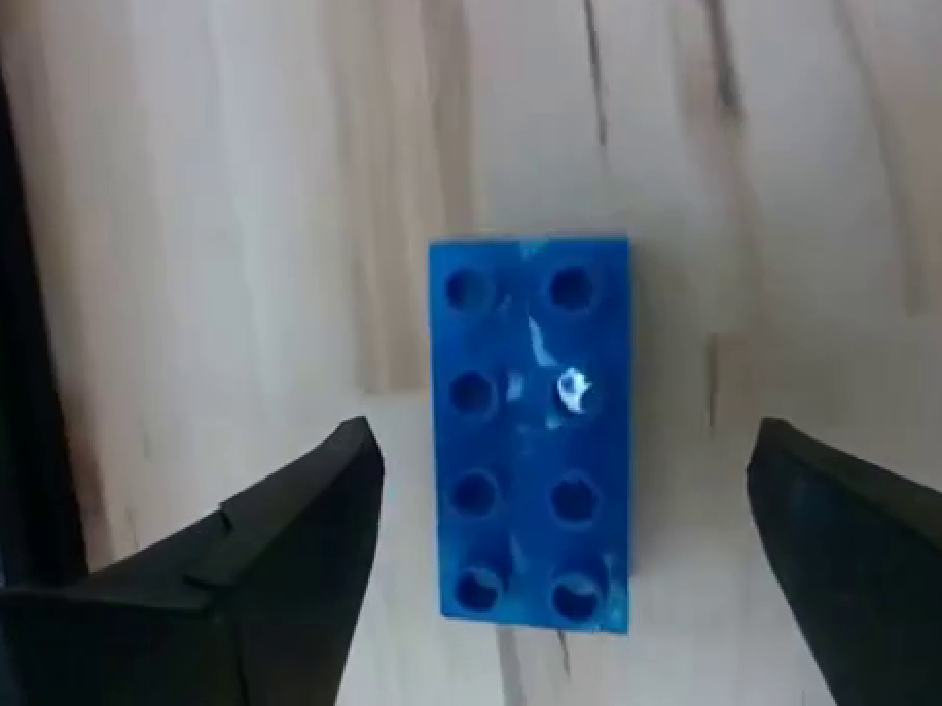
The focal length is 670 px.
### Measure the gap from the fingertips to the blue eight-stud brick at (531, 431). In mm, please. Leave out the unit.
7

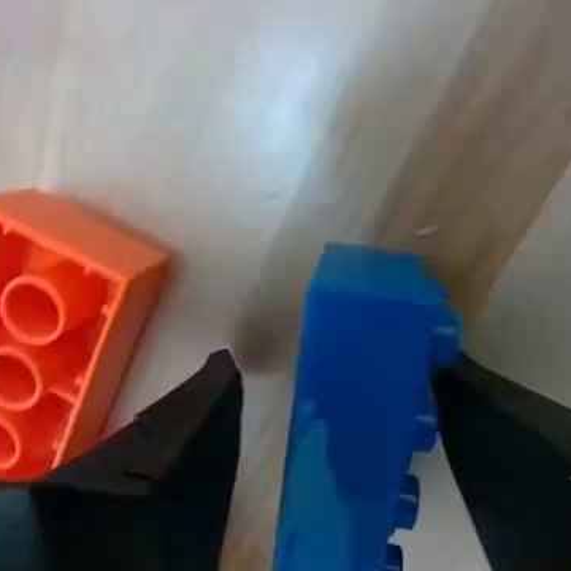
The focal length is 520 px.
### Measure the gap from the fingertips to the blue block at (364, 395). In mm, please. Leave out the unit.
30

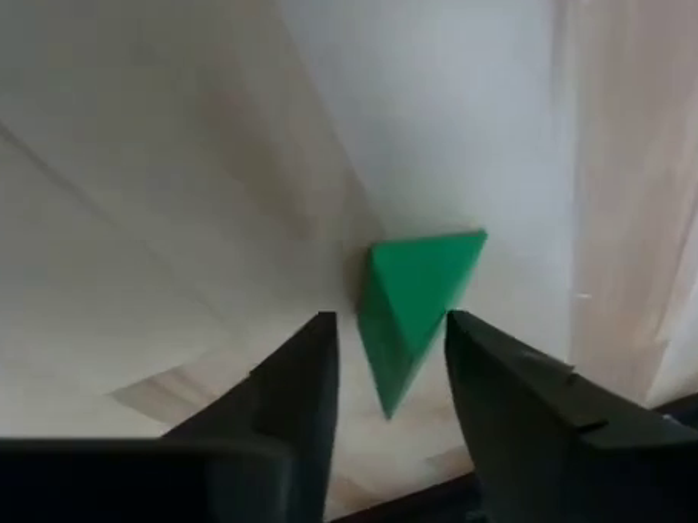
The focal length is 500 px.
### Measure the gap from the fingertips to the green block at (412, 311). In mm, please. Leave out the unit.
7

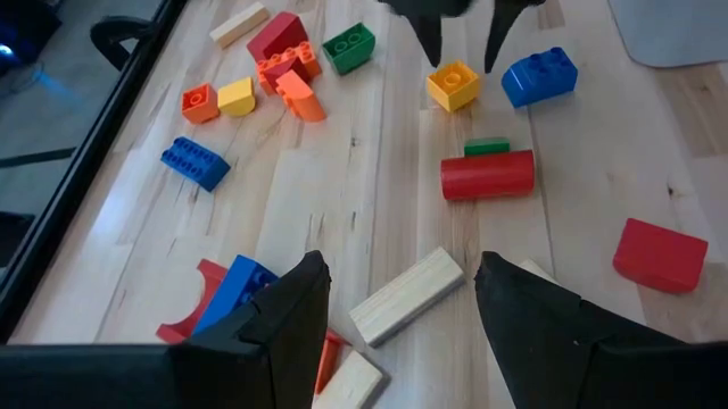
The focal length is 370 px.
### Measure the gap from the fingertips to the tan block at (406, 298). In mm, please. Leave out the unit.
131

